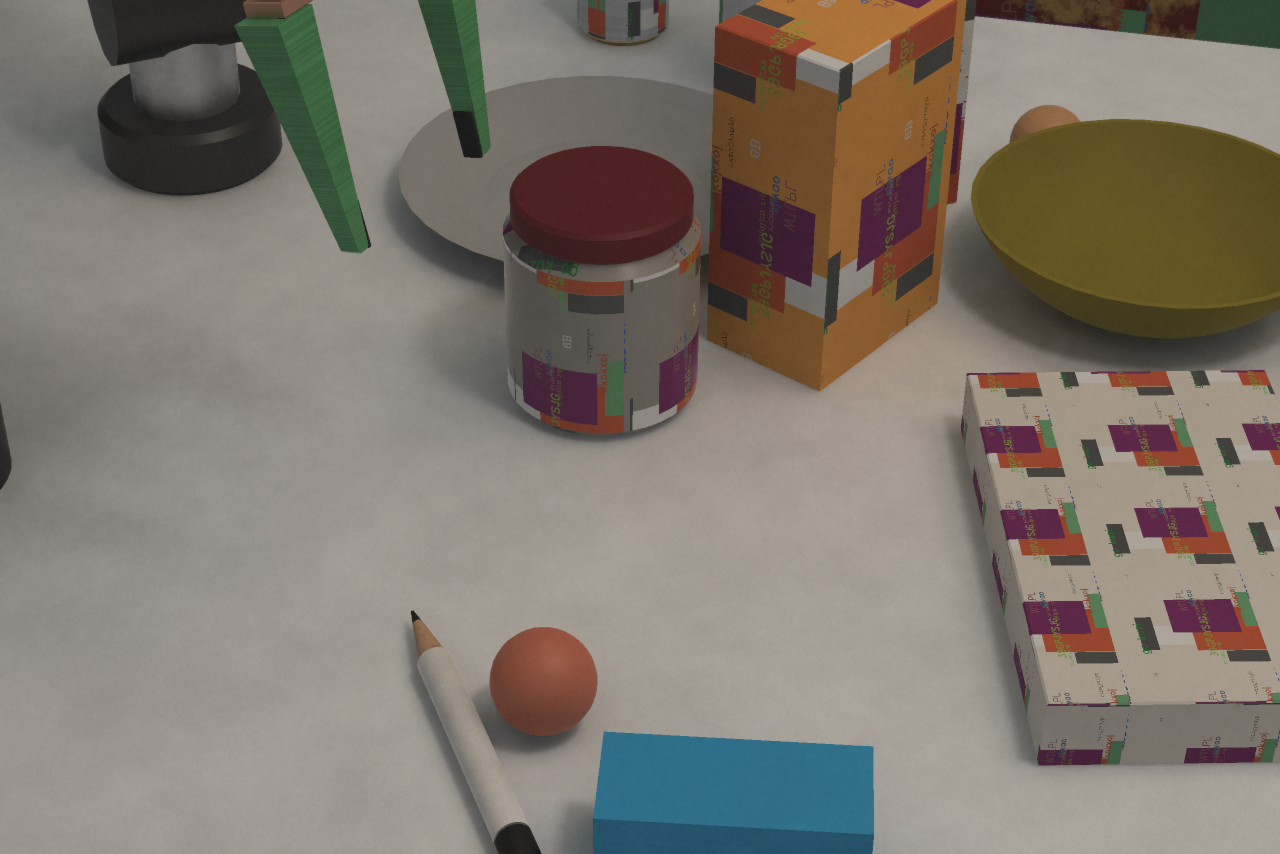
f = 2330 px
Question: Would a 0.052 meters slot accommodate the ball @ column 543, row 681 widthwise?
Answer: yes

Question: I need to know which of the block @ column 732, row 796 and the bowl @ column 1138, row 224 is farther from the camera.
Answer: bowl

